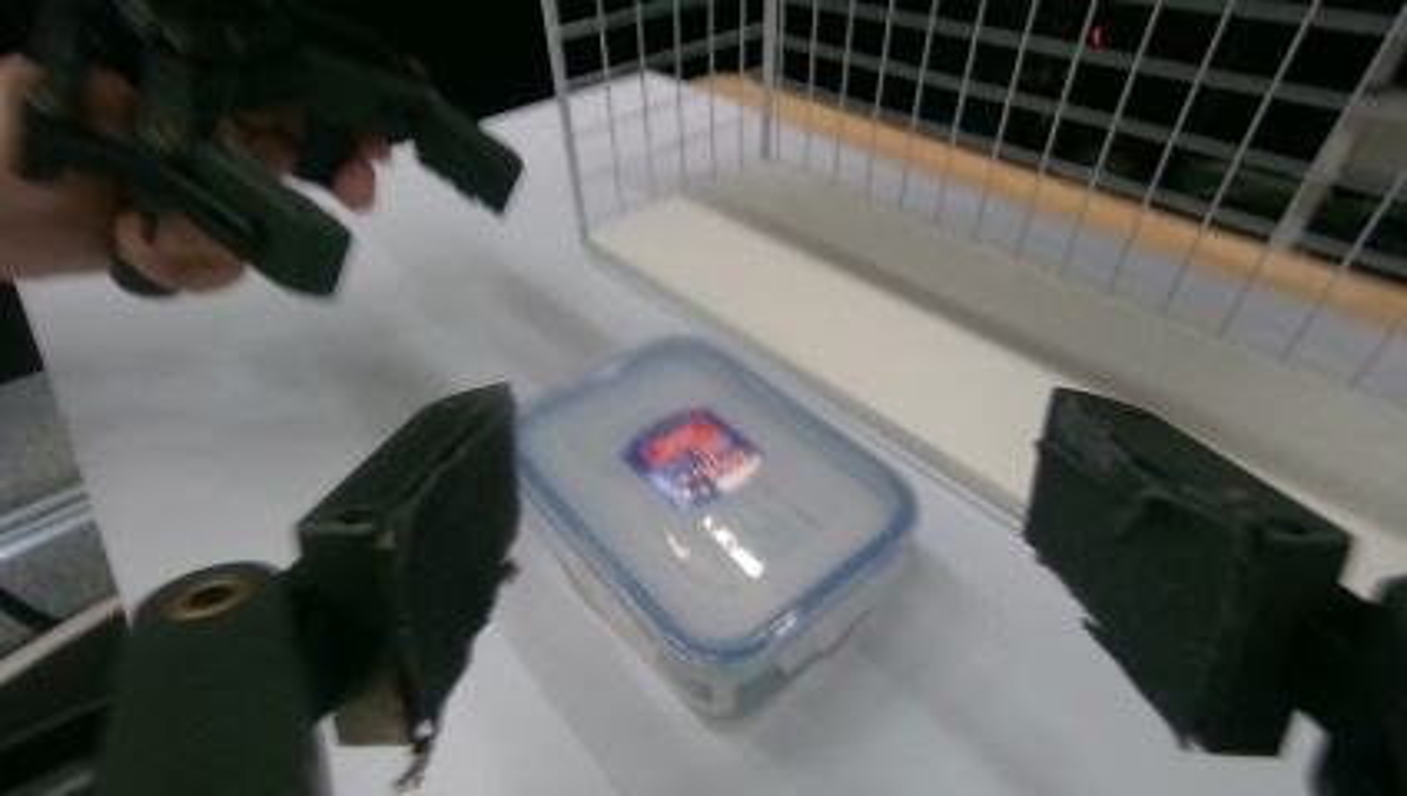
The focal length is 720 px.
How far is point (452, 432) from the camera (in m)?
0.082
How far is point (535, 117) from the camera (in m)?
0.597
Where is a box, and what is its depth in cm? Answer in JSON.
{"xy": [731, 519], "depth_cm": 21.0}
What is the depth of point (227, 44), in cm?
21.4
